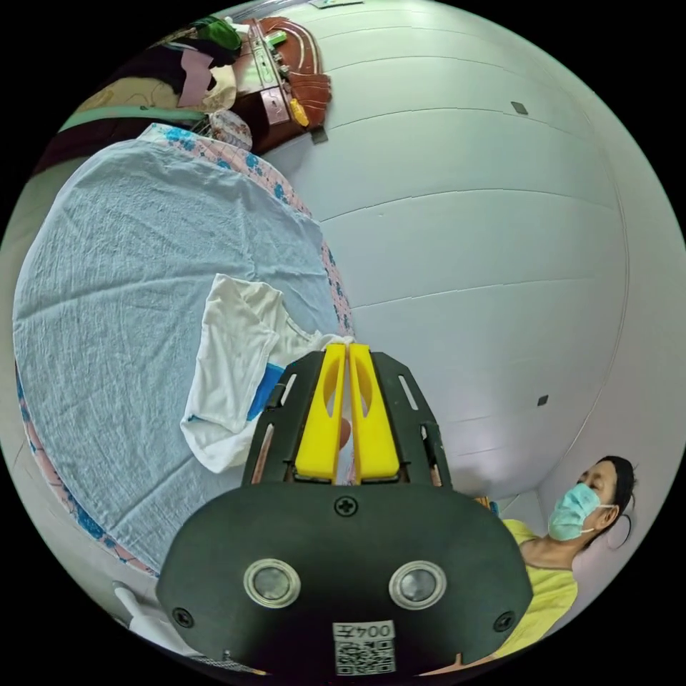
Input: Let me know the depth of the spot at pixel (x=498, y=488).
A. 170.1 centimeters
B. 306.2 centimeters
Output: A
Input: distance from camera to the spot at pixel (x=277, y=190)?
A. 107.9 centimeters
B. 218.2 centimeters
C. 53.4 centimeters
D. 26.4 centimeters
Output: C
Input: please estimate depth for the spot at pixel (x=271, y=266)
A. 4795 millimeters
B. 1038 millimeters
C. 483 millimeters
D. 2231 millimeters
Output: C
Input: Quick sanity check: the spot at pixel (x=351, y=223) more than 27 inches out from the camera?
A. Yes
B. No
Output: A
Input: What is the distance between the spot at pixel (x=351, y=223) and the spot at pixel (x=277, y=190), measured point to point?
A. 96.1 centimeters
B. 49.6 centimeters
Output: B
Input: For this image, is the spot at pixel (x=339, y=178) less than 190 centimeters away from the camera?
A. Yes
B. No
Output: A
